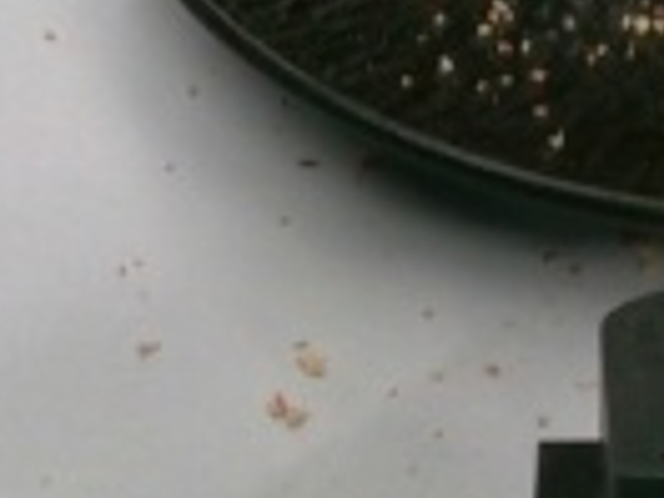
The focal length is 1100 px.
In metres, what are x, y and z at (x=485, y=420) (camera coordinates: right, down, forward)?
(0.021, 0.023, 0.145)

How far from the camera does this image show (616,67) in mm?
171

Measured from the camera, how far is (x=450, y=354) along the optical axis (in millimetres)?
152

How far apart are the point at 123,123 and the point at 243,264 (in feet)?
0.12

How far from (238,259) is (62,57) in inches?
2.17

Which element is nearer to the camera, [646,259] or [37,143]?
[646,259]

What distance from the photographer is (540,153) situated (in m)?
0.15

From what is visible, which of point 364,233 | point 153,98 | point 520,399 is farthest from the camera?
point 153,98

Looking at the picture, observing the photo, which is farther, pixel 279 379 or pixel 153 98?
pixel 153 98

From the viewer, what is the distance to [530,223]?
16.6 cm

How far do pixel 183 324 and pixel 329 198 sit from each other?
3.0cm

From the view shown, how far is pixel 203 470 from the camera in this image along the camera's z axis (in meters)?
0.14

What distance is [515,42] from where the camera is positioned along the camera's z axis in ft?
0.57

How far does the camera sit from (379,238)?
0.17 metres

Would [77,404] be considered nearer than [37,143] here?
Yes

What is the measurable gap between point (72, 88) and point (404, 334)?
0.243 ft

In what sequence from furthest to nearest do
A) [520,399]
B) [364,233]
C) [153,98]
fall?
1. [153,98]
2. [364,233]
3. [520,399]

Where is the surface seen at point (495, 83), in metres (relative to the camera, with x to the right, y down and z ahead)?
(0.025, -0.025, 0.164)

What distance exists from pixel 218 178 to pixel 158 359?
34 mm

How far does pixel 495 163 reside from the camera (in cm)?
14.2

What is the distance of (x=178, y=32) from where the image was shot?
0.20 m

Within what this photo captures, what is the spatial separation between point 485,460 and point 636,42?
77 mm

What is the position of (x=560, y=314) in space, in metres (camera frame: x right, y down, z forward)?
(0.033, 0.009, 0.155)
